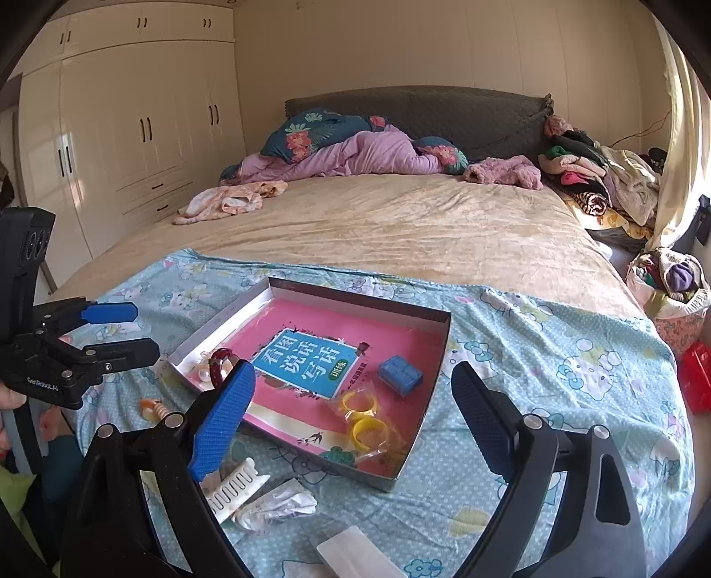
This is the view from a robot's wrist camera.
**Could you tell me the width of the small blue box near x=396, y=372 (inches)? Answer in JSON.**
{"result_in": 1.2}

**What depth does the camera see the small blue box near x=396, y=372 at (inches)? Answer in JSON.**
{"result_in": 10.8}

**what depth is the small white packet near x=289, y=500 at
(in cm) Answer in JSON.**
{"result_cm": 17.2}

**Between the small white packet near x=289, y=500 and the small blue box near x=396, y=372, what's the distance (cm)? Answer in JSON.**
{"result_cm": 16.7}

